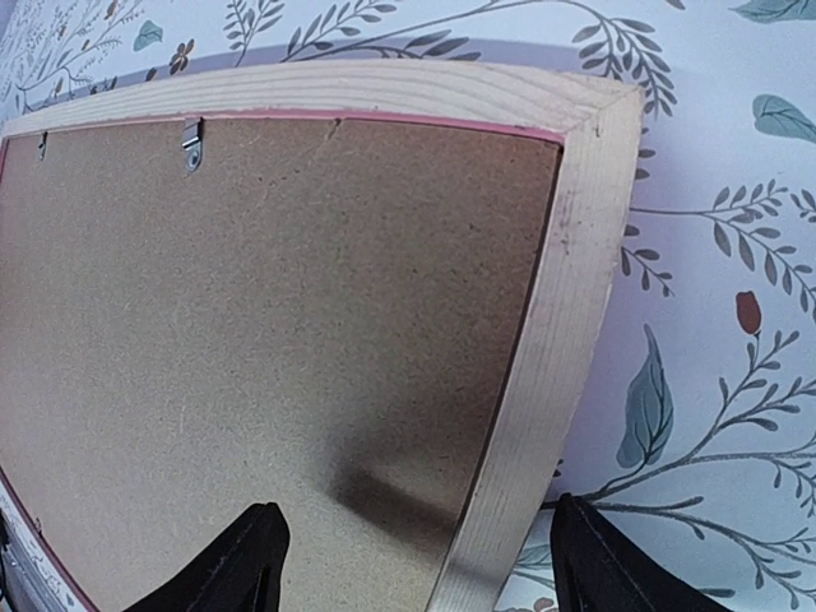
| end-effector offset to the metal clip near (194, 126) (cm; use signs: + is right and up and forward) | -7, +9, +8 |
